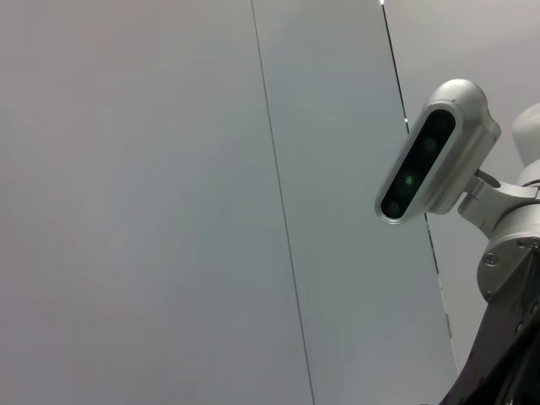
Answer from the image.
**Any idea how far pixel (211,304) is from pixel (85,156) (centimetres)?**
It comes to 19.4 centimetres.

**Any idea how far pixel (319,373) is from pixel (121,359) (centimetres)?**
It comes to 26.8 centimetres.

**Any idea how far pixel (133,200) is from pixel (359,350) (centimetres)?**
It comes to 37.7 centimetres.

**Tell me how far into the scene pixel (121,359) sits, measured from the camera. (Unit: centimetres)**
It's roughly 45.5 centimetres from the lens.

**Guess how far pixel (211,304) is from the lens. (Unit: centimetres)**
Estimated at 53.7 centimetres.

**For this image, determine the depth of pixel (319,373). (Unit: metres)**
The depth is 0.629 metres.

